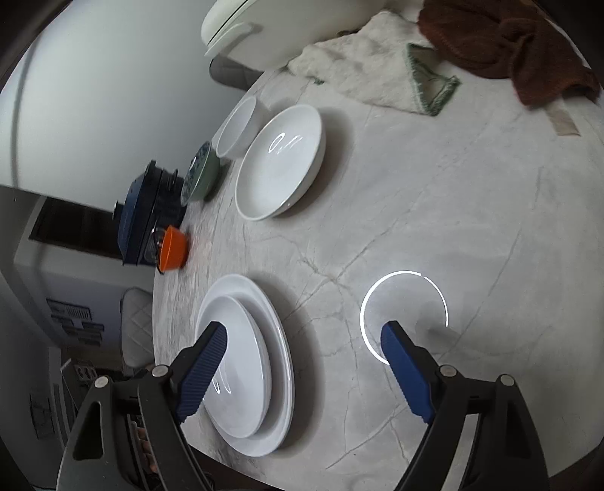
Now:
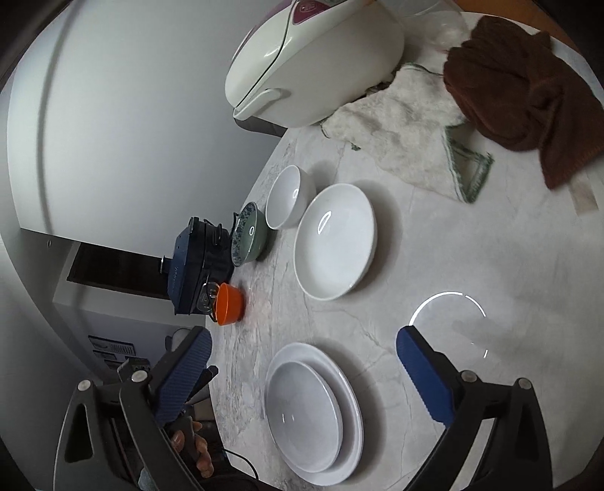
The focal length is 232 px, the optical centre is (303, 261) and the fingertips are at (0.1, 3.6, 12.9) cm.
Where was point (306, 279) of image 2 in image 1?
[245, 203]
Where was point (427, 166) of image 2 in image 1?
[386, 80]
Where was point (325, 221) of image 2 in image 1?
[276, 143]
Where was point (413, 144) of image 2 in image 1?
[375, 69]
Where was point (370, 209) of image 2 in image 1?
[320, 119]
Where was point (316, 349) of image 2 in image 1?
[247, 281]
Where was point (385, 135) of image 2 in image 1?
[349, 63]
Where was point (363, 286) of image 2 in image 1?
[304, 206]
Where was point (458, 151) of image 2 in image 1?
[422, 70]
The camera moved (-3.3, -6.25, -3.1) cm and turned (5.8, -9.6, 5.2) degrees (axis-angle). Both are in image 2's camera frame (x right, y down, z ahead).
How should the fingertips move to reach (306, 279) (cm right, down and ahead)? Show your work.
Same point in image 1: (245, 203)
Lens distortion: small
With the camera's turn undone = (245, 203) rotated by (-5.8, 9.6, -5.2) degrees = (282, 232)
Shift in y = 232 - 279 = -47 px
Pixels from centre = 232 - 261 = -29 px
Depth = (focal length * move down - pixels from centre * move ahead) / shift = (232 * (-6.25) - (-29) * (-3.1)) / (-47) = (-1450 - 89.9) / (-47) = -1539.9 / (-47) = 32.8 cm
Right of the camera = (x - centre x) * depth / focal length = (306 - 303) * 32.8 / 232 = 0.4 cm
Down from the camera = (y - centre y) * depth / focal length = (279 - 261) * 32.8 / 232 = 2.5 cm
From the fingertips = (right, down, depth) - fingertips = (0.4, 2.5, 32.8) - (0.1, 3.6, 12.9) = (0.3, -1.1, 19.9) cm
If I closed now, would that point be between the fingertips? no
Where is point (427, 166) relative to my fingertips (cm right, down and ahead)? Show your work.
Same point in image 1: (386, 80)
Lens distortion: too large to triangulate
Depth ≈ 18.5 cm
Right of the camera ≈ 11.9 cm
Down from the camera ≈ -9.1 cm
From the fingertips = (right, down, depth) - fingertips = (11.9, -9.1, 18.5) - (0.1, 3.6, 12.9) = (11.8, -12.7, 5.6) cm
If I closed now, would that point be between the fingertips? no
